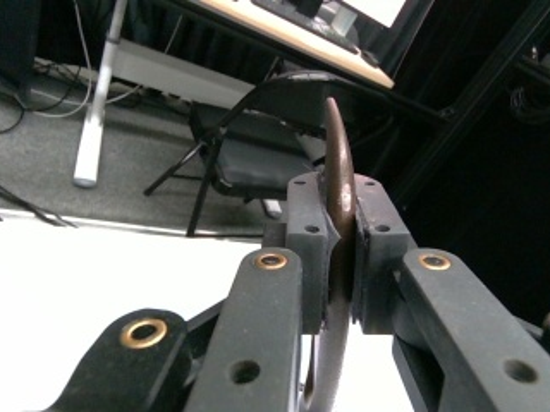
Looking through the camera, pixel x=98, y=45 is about 1555mm away.
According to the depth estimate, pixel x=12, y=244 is 355mm from the camera.
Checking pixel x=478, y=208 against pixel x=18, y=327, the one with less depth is pixel x=18, y=327.
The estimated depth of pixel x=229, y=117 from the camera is 923mm.
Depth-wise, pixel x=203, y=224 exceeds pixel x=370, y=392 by 1050mm.
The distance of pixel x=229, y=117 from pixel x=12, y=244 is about 633mm.
